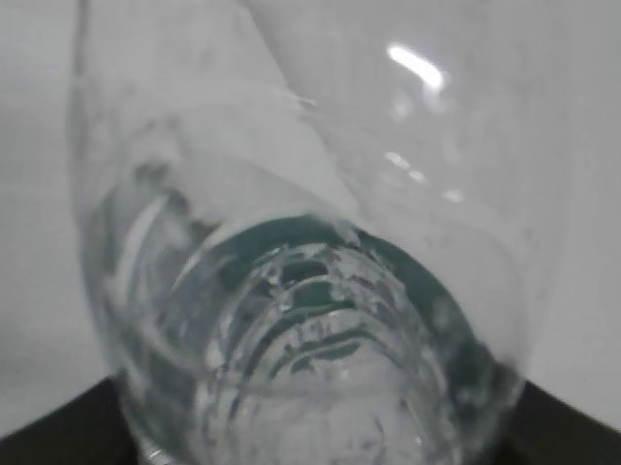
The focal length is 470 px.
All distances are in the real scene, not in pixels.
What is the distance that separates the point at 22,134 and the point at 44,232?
0.183 feet

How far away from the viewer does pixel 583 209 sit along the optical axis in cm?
36.8

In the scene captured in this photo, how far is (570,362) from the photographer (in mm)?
378

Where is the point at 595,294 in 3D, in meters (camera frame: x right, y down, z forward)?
(0.217, 0.061, 0.369)

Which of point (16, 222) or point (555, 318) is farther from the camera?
point (555, 318)

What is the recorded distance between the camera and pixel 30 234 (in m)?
0.203

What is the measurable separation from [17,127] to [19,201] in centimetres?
4.6

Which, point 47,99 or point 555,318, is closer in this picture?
point 47,99

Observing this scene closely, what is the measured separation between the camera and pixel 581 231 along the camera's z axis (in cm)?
37.1

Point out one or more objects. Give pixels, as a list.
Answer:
- bottle [310,321]

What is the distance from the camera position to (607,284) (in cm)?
36.4

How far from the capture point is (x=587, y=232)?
1.213 ft

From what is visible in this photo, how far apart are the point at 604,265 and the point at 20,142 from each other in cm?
39.3

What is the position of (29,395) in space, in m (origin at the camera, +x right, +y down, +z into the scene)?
(-0.100, 0.064, 0.169)

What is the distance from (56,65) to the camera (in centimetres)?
27.7

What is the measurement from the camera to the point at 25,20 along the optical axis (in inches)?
11.01

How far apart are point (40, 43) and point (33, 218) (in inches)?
5.04
